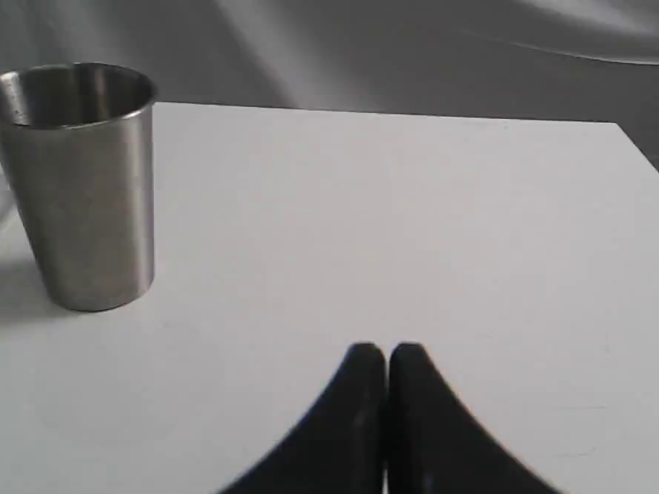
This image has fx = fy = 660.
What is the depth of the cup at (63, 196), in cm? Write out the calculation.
Physical span ~ 13.4 cm
Edges: (63, 65), (63, 306)
Span in the image = 306 - 65 = 241 px
Distance from the camera = focal length * physical span / span in the image = 660 * 13.4 / 241 = 36.7 cm
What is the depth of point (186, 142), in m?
0.58
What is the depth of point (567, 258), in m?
0.49
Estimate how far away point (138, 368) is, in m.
0.35
